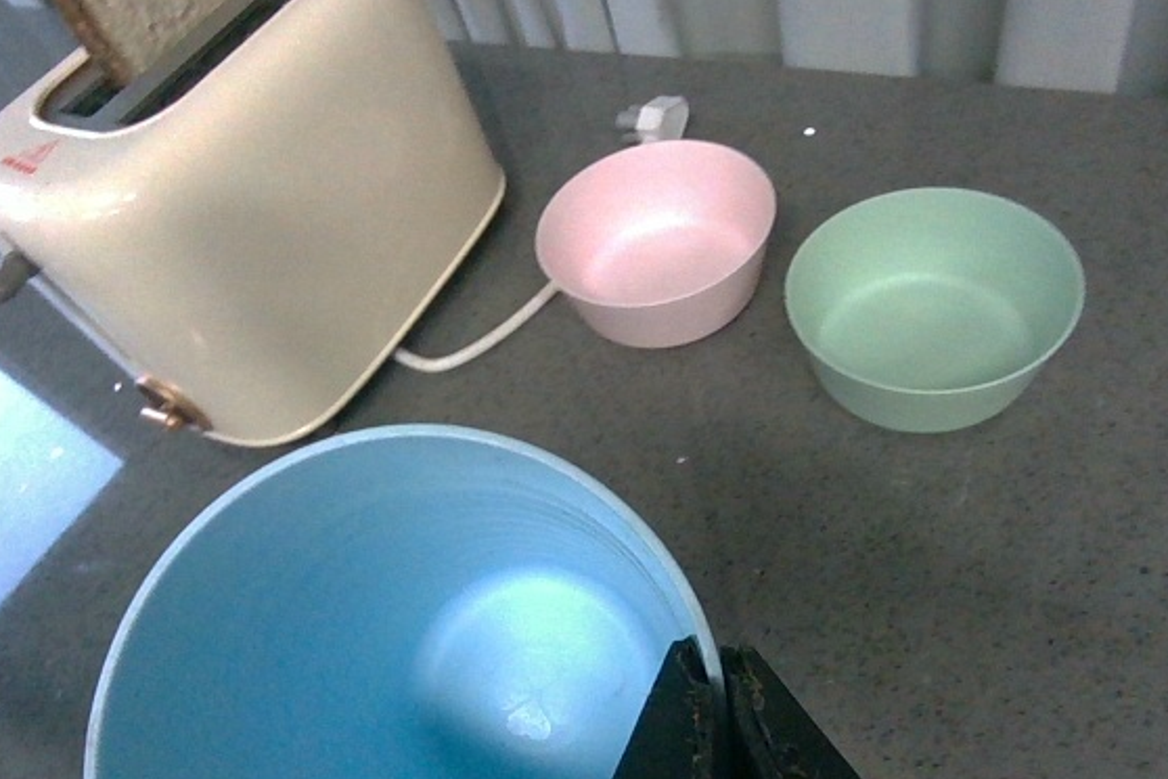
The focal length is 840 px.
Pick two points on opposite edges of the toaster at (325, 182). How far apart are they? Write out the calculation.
Physical span ≈ 22.1 cm
Opposite edges: (53, 303), (476, 116)
Apparent span = √((476 - 53)² + (303 - 116)²) = 462 px
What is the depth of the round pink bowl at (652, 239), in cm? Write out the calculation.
Physical span ≈ 11.2 cm
Opposite edges: (536, 243), (765, 243)
Apparent span = 765 - 536 = 229 px
Distance = focal length · physical span / apparent span = 840 · 11.2 / 229 = 41.1 cm
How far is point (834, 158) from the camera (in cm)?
46.2
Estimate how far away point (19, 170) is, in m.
0.320
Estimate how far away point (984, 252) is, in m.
0.374
